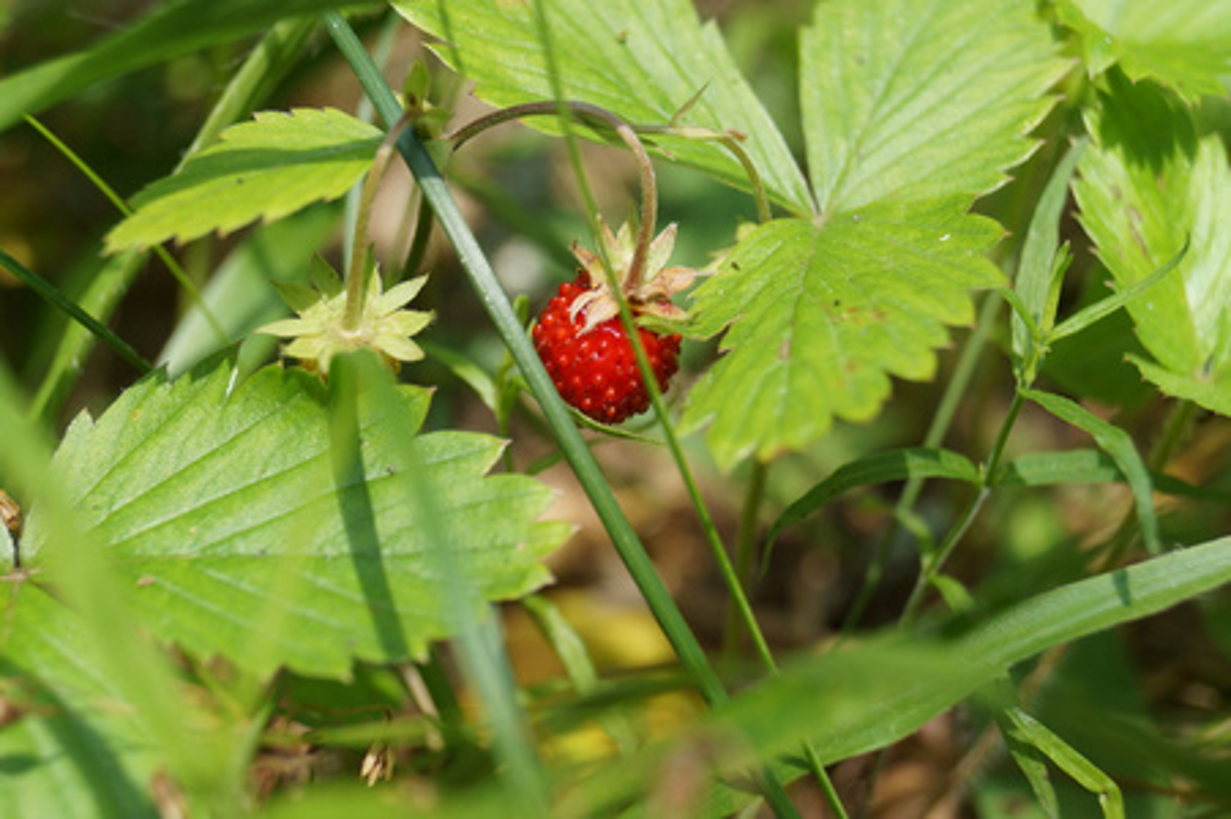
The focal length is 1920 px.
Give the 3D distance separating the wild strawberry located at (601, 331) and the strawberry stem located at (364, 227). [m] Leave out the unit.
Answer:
0.020
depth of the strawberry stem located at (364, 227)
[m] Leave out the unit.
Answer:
0.137
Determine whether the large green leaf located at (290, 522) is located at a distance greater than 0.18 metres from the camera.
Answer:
No
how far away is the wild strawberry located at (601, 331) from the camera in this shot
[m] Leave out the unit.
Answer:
0.145
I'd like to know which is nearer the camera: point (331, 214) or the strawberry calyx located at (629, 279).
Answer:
strawberry calyx located at (629, 279)
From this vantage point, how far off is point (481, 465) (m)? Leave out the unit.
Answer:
0.139
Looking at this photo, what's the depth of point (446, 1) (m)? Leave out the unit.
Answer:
0.159
